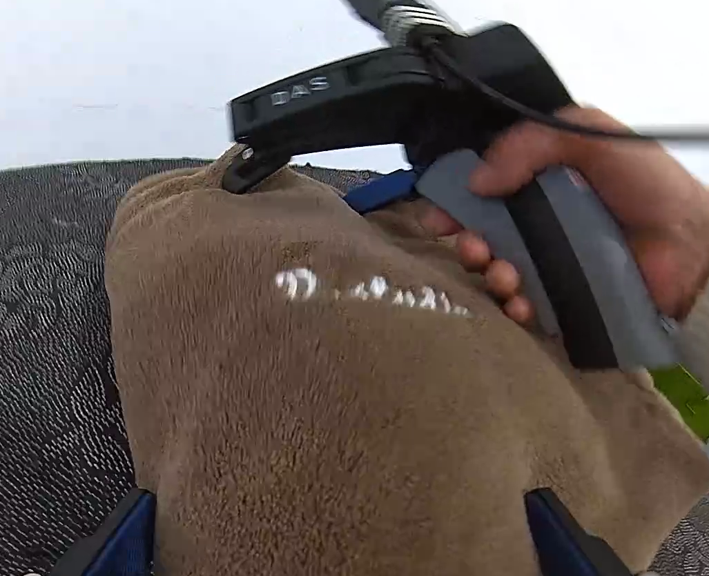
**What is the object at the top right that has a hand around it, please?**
A black and grey handheld gripper.

**Do you think pixel <478, 210> or pixel <355, 543> is closer to the camera?**
Pixel <355, 543>

**Check which of pixel <189, 373> and pixel <261, 58> is farther from the camera.**
Pixel <261, 58>

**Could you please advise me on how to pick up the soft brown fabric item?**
Please pinch a fold of the fabric firmly and lift it slowly so that it doesn't slip.

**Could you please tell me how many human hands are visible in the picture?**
There is one human hand visible.

**Let me know the depth of the brown fleece garment located at <349, 423>.**
Around 0.113 meters

